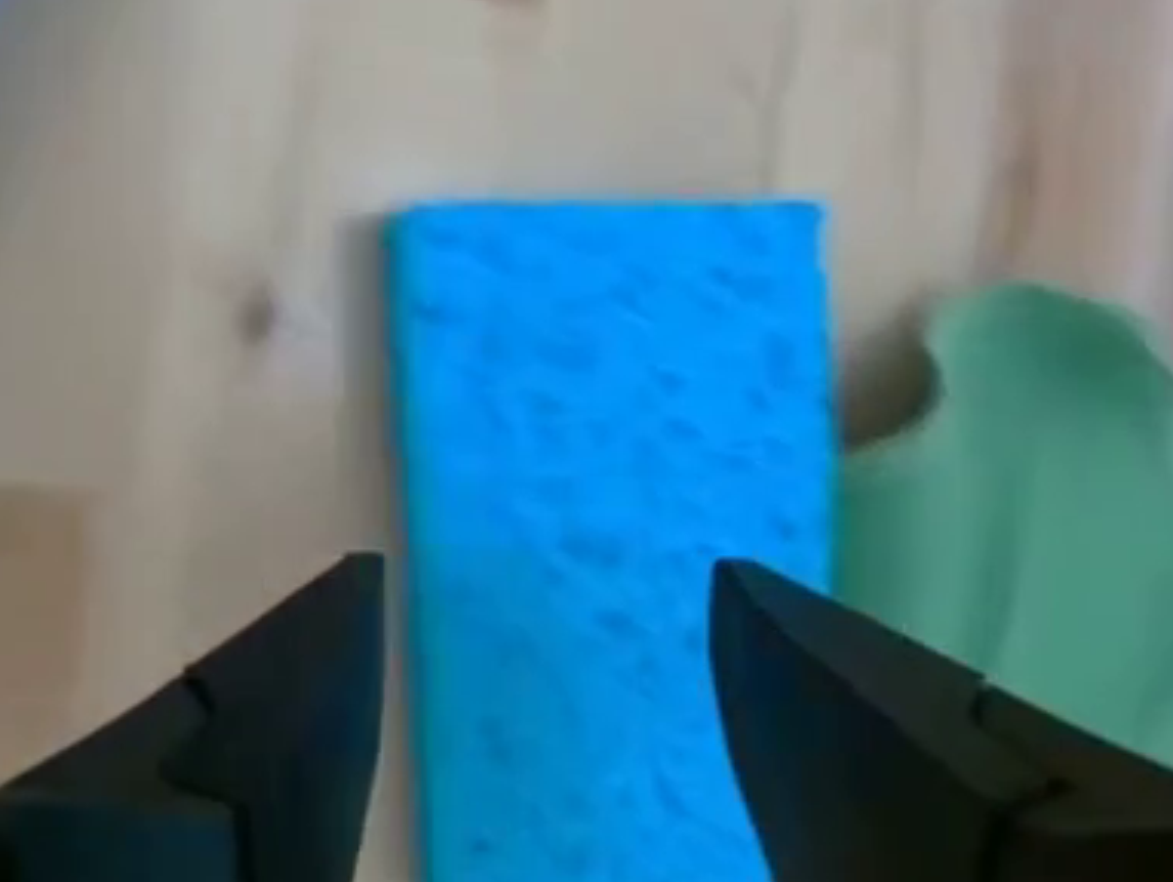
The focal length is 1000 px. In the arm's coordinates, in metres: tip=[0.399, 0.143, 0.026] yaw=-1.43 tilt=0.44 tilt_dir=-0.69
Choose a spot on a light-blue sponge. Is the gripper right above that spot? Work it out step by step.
Light-blue sponge: pixel (618, 560)
Where the gripper would land: (487, 561)
Gap right in the picture ≈ 0.019 m
Gap up in the picture ≈ -0.001 m
Picture right, in the arm's axes = (cos(yaw), sin(yaw)) = (cos(-1.43), sin(-1.43)) = (0.140, -0.990)
Picture up, in the arm's axes = (-sin(yaw), cos(yaw)) = (0.990, 0.140)
Move = gap right * picture right + gap up * picture up = 0.019 * (0.140, -0.990) + (-0.001) * (0.990, 0.140) = (0.002, -0.019) m
New position = tip + move = (0.399, 0.143) + (0.002, -0.019) = (0.401, 0.124) m
Length of the move = sqrt(0.002^2 + (-0.019)^2) = 0.019 m
Lined up (within 0.02 m)? 0.019 < 0.02, so yes
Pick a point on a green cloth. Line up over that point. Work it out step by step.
Green cloth: pixel (1057, 576)
Where the gripper would land: (487, 561)
Gap right in the picture ≈ 0.117 m
Gap up in the picture ≈ -0.013 m
Picture right, in the arm's axes = (cos(yaw), sin(yaw)) = (cos(-1.43), sin(-1.43)) = (0.140, -0.990)
Picture up, in the arm's axes = (-sin(yaw), cos(yaw)) = (0.990, 0.140)
Move = gap right * picture right + gap up * picture up = 0.117 * (0.140, -0.990) + (-0.013) * (0.990, 0.140) = (0.004, -0.118) m
New position = tip + move = (0.399, 0.143) + (0.004, -0.118) = (0.403, 0.025) m
Length of the move = sqrt(0.004^2 + (-0.118)^2) = 0.118 m
Lined up to begin with (within 0.02 m)? 0.118 >= 0.02, so no
